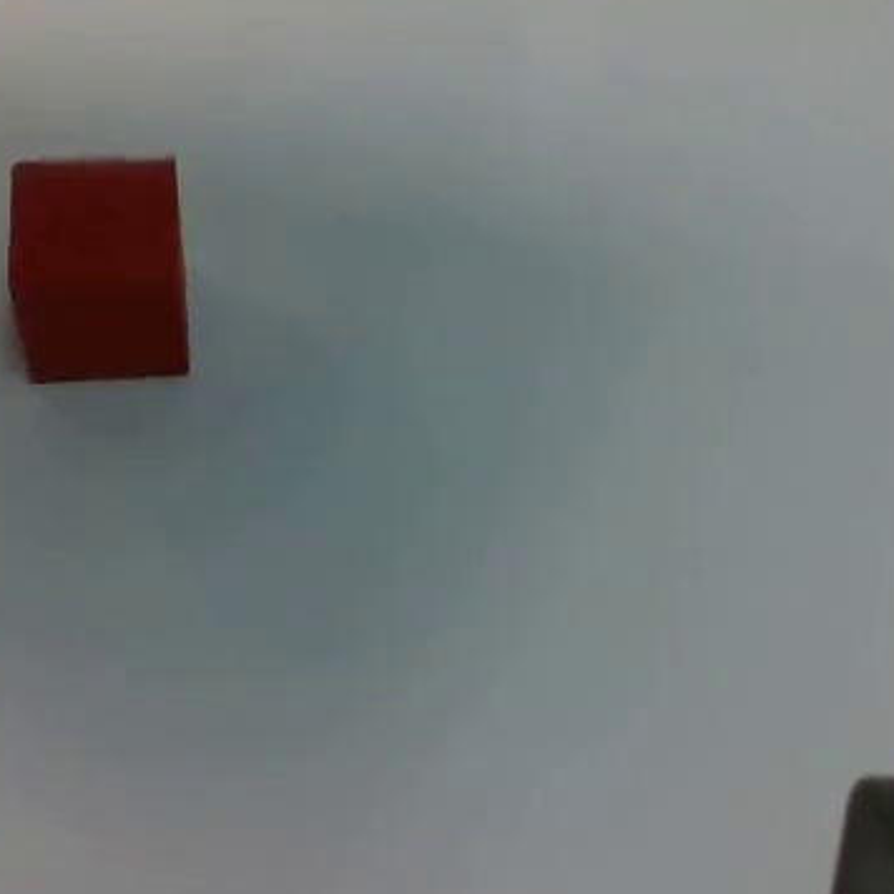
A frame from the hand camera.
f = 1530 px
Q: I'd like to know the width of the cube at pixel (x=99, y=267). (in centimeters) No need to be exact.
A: 5 cm.
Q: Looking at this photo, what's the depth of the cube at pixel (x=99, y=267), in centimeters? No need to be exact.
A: 44 cm.
